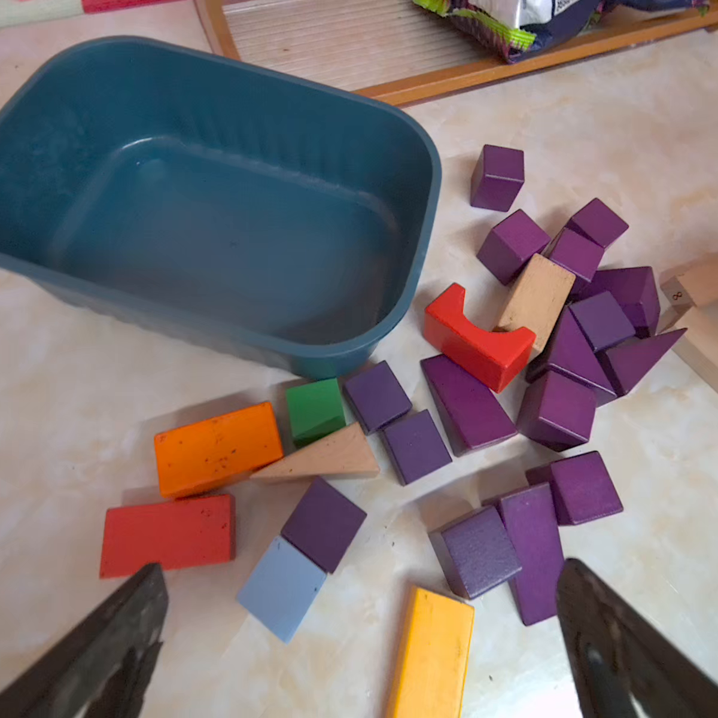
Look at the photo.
the red slab near 178,534 left/right from fingers: 86 millimeters left
distance from camera to the light-blue block near 282,587: 177 millimeters
the light-blue block near 282,587 in-plane fingertip correction: 33 millimeters left / 79 millimeters down
forward gap from the fingertips along the gripper's pointing direction to the orange block near 206,452: 92 millimeters
